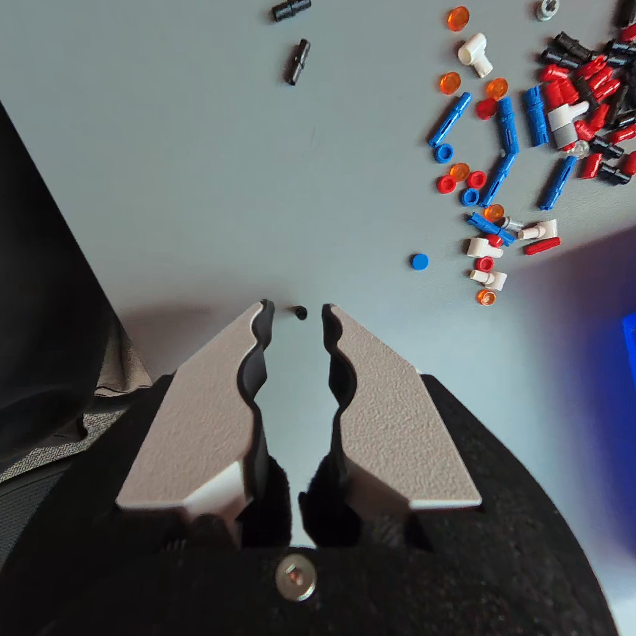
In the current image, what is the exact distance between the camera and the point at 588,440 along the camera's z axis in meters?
0.193

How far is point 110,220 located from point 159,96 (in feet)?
0.192

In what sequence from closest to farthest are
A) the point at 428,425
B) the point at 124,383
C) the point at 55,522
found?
1. the point at 55,522
2. the point at 428,425
3. the point at 124,383

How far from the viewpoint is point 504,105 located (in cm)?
16.1

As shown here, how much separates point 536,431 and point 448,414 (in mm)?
146

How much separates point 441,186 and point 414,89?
0.142ft

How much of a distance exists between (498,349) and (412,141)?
11.1cm

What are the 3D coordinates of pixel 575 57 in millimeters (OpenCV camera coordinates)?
(111, -111, 162)

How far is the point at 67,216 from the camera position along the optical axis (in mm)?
156

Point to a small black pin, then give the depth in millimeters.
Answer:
[300, 312], 168 millimeters

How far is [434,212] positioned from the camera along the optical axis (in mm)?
170

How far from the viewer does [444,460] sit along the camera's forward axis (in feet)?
0.230

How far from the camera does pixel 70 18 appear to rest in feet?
0.482

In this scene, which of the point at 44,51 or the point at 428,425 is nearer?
the point at 428,425

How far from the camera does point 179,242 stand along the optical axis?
16.2 cm

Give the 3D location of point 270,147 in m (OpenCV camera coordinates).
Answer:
(-0.022, -0.076, 0.160)

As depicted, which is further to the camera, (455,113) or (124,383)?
(124,383)

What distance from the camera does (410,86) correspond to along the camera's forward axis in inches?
6.39
